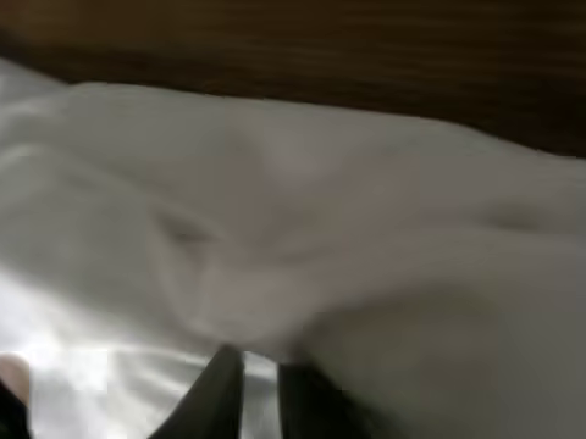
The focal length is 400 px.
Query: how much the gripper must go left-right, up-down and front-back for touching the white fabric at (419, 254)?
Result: Travel 0.032 m right, 0.032 m up and 0.003 m back.
